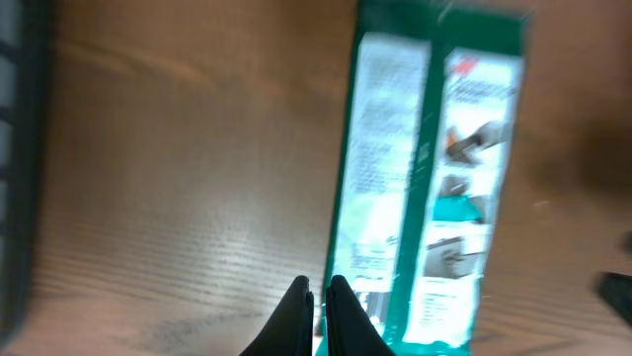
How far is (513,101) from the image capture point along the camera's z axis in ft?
0.84

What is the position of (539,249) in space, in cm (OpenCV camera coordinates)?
(19.7, 6.3, 28.4)

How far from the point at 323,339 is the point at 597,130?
0.29 metres

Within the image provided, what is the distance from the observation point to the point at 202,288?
0.863 ft

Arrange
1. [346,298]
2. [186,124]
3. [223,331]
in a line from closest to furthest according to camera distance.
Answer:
[346,298]
[186,124]
[223,331]

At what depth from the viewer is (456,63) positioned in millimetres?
241

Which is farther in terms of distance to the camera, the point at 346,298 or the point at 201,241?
the point at 201,241

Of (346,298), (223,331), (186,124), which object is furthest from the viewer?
(223,331)

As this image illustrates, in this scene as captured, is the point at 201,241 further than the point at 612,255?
No

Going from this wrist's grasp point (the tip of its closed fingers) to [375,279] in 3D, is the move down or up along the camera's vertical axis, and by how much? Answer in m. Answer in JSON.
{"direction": "down", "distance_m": 0.047}

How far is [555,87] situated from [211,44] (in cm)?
27.5

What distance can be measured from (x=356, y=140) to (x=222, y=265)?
0.483 ft

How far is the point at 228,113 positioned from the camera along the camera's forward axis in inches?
9.52

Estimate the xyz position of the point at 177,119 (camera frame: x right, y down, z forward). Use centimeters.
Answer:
(-10.6, -4.5, 23.9)

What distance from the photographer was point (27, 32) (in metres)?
0.21

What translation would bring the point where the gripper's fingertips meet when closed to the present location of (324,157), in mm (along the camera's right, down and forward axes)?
(5, -50, 158)

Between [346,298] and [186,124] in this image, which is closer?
[346,298]

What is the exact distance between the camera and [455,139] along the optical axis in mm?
248

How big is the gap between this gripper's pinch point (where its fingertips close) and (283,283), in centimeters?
18.3

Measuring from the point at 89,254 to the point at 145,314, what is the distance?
66 mm

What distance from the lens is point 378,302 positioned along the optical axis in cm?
26.0

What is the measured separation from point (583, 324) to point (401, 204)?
0.23m

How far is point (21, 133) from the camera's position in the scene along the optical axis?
0.694 ft

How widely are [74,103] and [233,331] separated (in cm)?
21.7

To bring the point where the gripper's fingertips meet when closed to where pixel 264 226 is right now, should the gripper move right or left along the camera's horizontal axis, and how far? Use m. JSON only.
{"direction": "left", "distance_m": 0.043}

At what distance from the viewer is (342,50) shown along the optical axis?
242 millimetres

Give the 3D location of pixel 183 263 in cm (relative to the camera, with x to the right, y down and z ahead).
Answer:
(-11.0, 6.8, 25.8)
